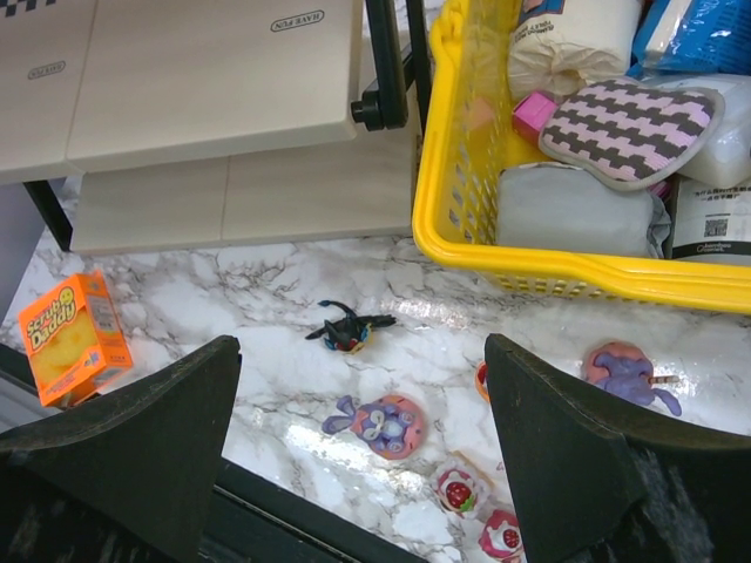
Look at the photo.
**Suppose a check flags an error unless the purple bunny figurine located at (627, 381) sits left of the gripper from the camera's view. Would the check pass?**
no

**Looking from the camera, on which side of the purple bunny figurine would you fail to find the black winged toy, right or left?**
right

